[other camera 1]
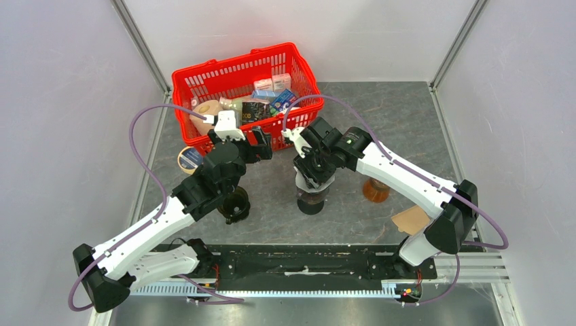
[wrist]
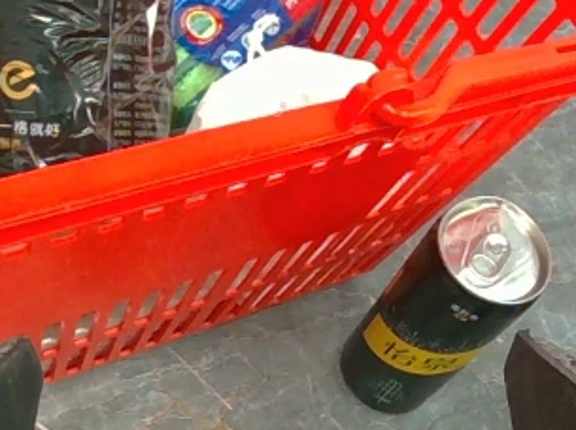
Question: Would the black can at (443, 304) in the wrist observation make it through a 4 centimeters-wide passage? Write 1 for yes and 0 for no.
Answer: 0

